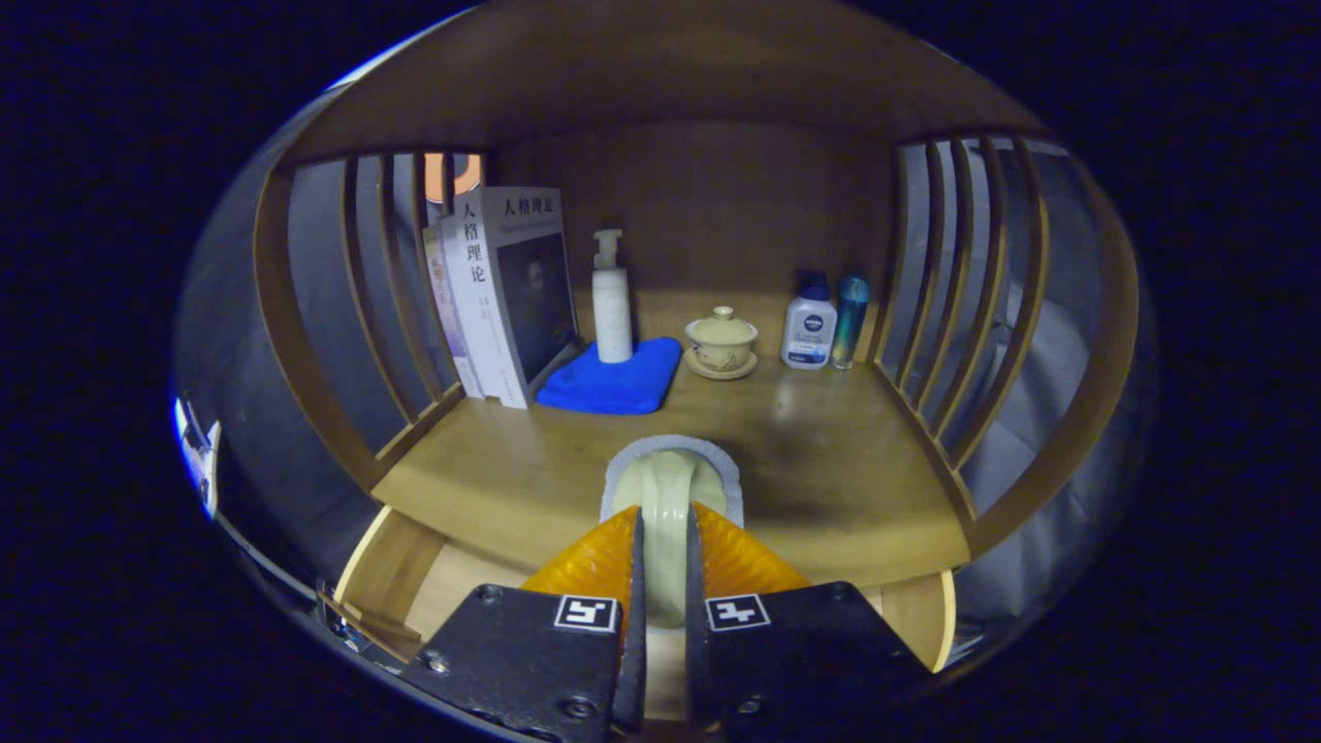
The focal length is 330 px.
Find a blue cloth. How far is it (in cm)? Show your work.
Location: (589, 385)
Opposite edges: (550, 376), (672, 376)
Apparent span = 672 − 550 = 122 px
Physical span ≈ 13.9 cm
Distance from the camera = focal length × physical span / apparent span = 330 × 13.9 / 122 = 37.6 cm
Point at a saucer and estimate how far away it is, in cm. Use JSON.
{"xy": [689, 357], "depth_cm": 41.7}
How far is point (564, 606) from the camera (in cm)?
5.9
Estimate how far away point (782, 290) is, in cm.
40.6
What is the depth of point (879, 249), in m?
0.345
